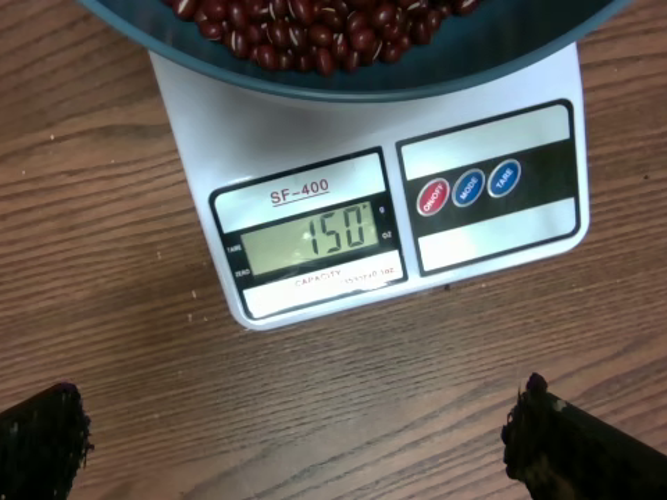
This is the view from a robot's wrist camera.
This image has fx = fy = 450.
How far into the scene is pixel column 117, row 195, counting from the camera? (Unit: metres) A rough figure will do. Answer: 0.19 metres.
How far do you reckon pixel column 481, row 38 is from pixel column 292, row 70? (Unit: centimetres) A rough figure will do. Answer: 5 centimetres.
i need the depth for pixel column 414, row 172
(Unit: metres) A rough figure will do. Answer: 0.18 metres.
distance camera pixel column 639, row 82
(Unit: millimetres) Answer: 198 millimetres.
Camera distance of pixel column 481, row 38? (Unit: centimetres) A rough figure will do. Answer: 12 centimetres.
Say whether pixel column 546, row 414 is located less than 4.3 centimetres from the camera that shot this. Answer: Nope.
